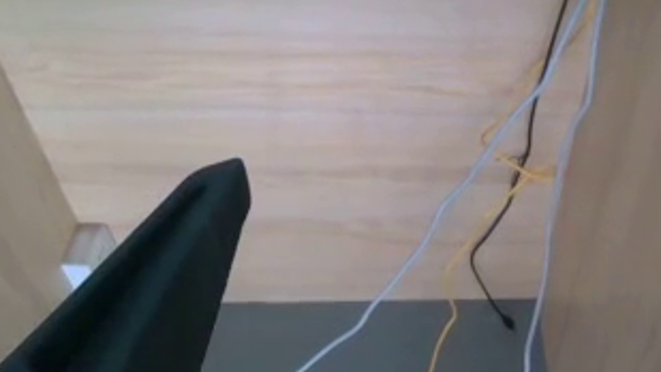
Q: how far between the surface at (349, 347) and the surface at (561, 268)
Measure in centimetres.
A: 38.8 centimetres.
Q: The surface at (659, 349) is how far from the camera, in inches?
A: 25.0 inches.
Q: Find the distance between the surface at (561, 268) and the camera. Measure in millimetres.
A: 1038 millimetres.
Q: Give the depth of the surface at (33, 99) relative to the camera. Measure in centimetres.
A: 104.7 centimetres.
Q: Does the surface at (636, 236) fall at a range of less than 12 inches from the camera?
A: No.
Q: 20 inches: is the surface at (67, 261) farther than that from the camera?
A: Yes.
